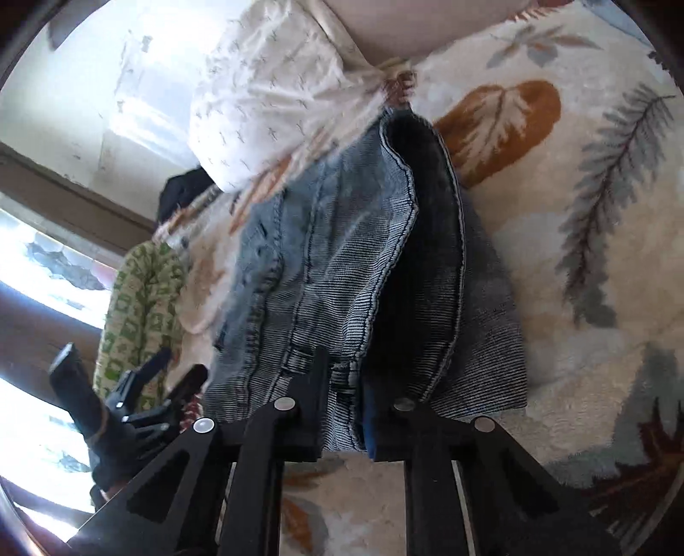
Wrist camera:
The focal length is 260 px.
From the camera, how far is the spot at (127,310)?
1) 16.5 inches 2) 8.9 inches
1) 16.5 inches
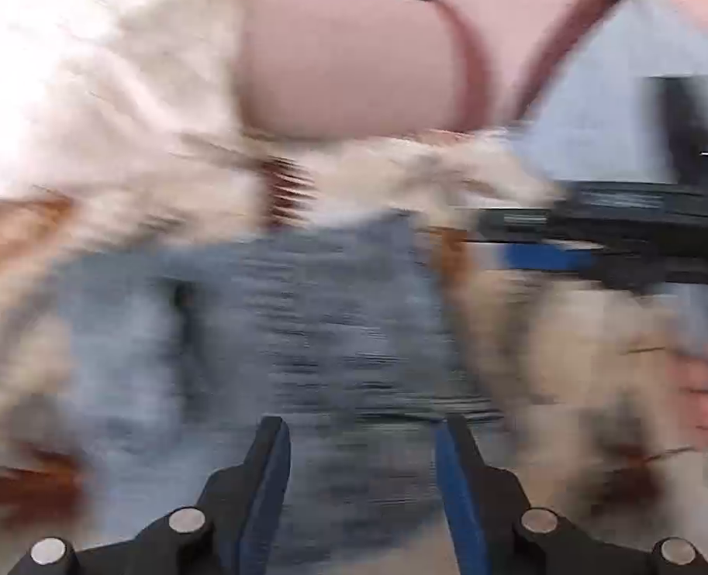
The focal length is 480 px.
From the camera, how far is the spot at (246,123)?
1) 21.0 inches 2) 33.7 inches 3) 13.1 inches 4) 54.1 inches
1) 21.0 inches
